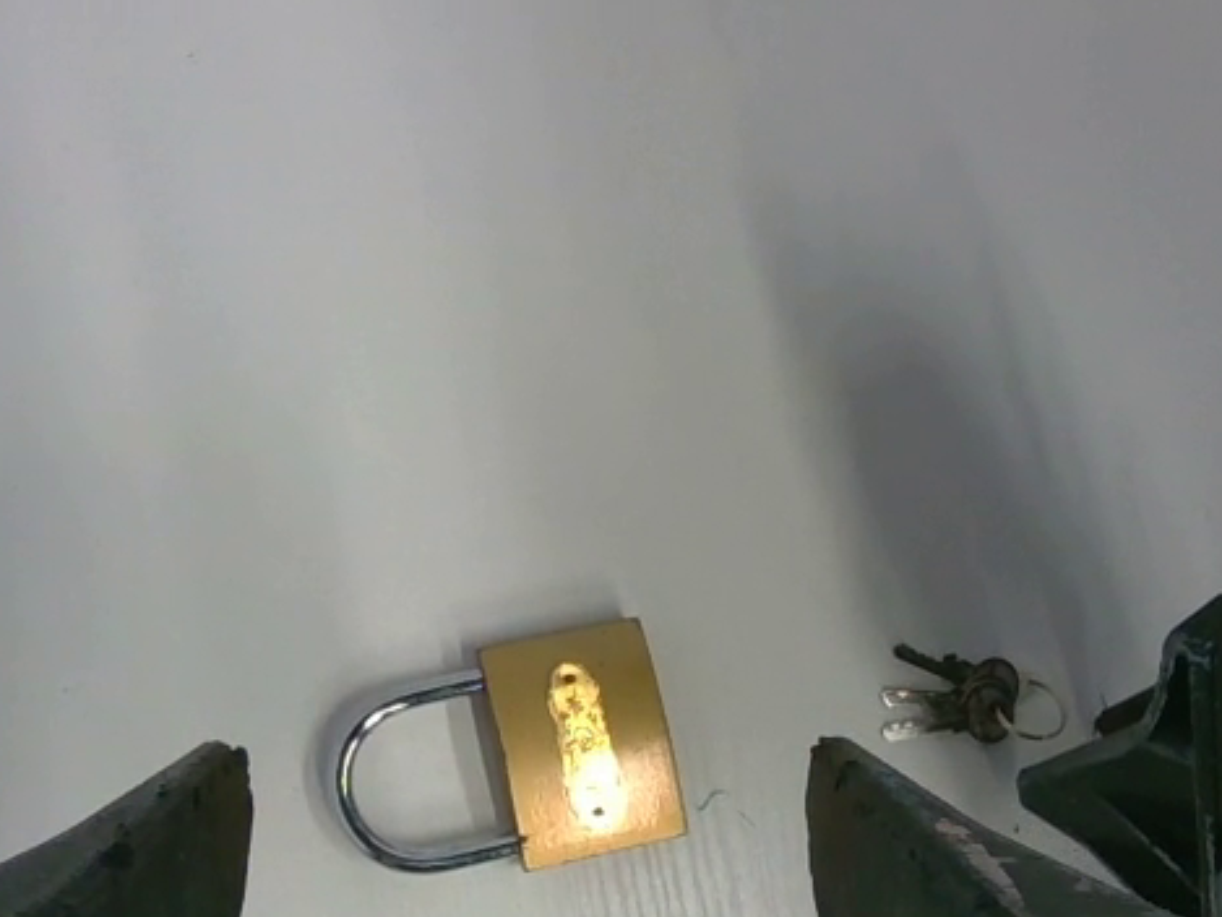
[request] Suppose two grippers wait at opposite side edges of the image. Which one, right or left, has the longer reach to the padlock shackle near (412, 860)?
A) left B) right
[reply] B)
[request] Moving sideways at a steady speed, the padlock shackle would exit the picture quickest by heading which way, left or right?
A) right B) left
[reply] B)
